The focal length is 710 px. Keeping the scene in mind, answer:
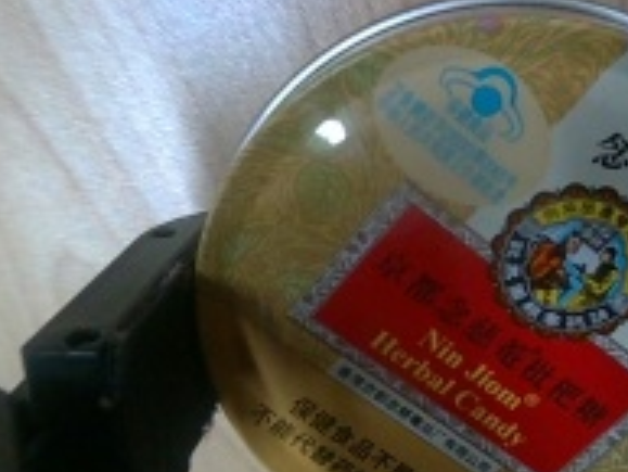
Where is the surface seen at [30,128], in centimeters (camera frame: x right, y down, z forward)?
(-3.7, -1.4, 10.0)

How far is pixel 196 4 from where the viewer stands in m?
0.089

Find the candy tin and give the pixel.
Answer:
(509,275)

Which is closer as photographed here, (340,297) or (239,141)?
(340,297)

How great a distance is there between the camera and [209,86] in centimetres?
9.3

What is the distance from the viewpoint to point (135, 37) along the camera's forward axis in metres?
0.092

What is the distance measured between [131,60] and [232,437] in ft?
0.192

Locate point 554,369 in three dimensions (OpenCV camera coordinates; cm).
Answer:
(2.5, 1.4, 7.1)

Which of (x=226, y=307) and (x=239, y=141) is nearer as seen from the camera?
(x=226, y=307)

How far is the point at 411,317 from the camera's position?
0.071 metres

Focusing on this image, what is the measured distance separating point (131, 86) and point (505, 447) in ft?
0.211

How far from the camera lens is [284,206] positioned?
70 mm

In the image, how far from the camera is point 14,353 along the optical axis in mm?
117

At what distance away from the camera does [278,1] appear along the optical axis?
0.285 feet

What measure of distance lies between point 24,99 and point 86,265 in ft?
0.080

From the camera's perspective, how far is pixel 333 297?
0.237 ft
